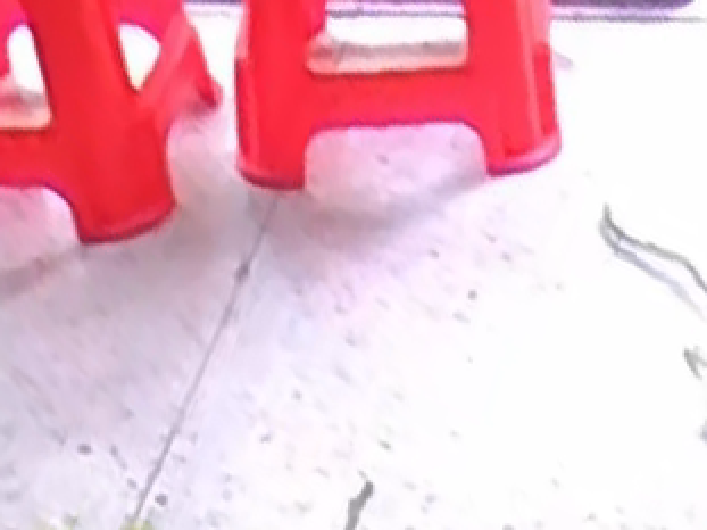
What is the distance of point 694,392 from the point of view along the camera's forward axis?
1.405m

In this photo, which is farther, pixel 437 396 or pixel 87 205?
pixel 87 205

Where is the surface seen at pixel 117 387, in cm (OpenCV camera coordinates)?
(-20.7, 10.8, 145.8)

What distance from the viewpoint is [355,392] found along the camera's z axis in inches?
55.35

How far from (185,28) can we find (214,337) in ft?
1.505

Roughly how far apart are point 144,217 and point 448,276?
1.049ft

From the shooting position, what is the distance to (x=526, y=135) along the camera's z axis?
1.674 m

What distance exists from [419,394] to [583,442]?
14.6 centimetres

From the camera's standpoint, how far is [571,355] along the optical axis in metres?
1.449

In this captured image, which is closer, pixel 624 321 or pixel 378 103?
pixel 624 321

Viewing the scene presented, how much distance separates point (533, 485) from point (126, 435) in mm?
342

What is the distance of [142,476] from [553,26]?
0.702 metres

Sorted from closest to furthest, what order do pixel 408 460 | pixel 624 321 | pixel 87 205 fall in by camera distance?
pixel 408 460, pixel 624 321, pixel 87 205

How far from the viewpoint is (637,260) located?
4.977 ft

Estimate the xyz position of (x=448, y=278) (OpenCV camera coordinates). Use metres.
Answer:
(0.089, 0.013, 1.537)

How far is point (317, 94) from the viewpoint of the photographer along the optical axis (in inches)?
65.13

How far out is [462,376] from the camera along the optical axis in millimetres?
1441

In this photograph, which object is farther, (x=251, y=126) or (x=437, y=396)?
(x=251, y=126)

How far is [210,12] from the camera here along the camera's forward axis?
184.8 cm

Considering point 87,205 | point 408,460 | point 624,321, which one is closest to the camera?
point 408,460

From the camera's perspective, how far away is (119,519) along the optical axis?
1306mm

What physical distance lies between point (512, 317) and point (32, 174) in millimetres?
500

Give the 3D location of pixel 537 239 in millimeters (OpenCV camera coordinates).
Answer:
(174, -24, 1559)
